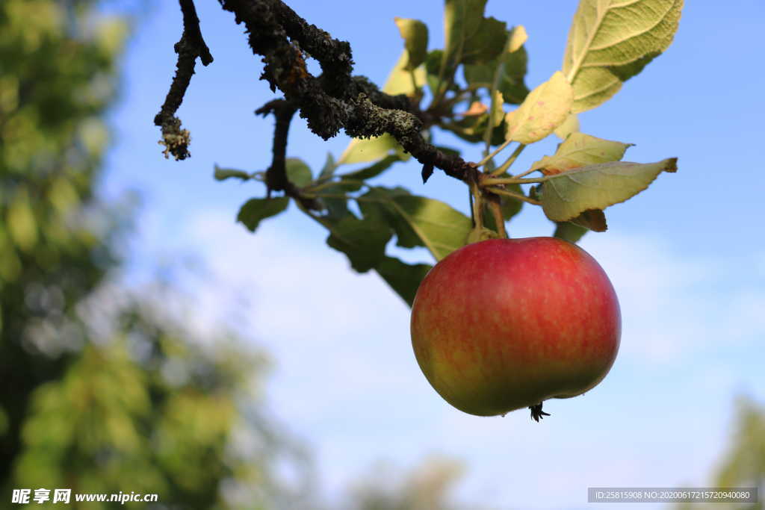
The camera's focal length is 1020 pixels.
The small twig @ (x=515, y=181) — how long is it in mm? 28 mm.
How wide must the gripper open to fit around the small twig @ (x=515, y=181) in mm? Looks like 2 mm.
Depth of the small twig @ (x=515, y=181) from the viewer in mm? Looks like 375 mm.
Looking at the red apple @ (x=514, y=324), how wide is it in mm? It measures about 74 mm.
